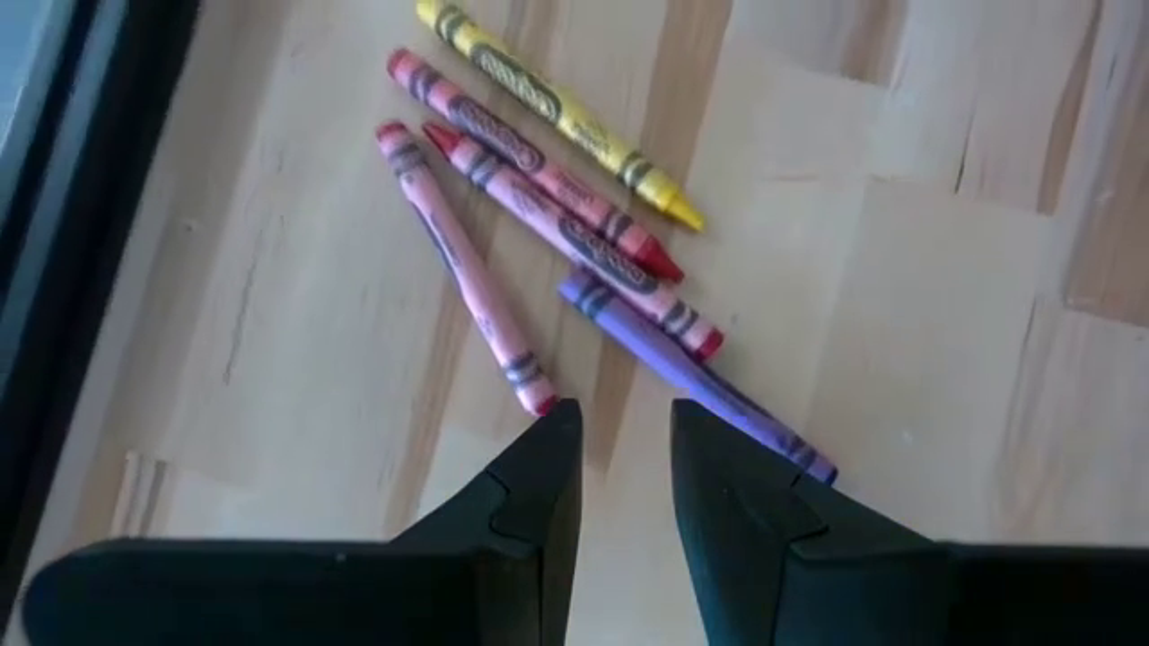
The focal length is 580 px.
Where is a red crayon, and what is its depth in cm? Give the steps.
Pixel: (413, 72)
Edges: (391, 58), (681, 276)
Apparent size = sqrt((681 - 391)^2 + (276 - 58)^2) = 363 px
Real size: about 9.2 cm
Distance from the camera = focal length * real size / apparent size = 580 * 9.2 / 363 = 14.7 cm
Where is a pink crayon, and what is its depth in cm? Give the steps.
Pixel: (492, 176)
Edges: (426, 124), (716, 349)
Apparent size = sqrt((716 - 426)^2 + (349 - 124)^2) = 367 px
Real size: about 9.1 cm
Distance from the camera = focal length * real size / apparent size = 580 * 9.1 / 367 = 14.4 cm
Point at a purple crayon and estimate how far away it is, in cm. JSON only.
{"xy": [584, 289], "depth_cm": 14.1}
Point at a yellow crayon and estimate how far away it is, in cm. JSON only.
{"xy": [552, 104], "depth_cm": 14.5}
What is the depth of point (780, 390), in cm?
14.4
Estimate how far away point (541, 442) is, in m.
0.083
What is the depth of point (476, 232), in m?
0.150
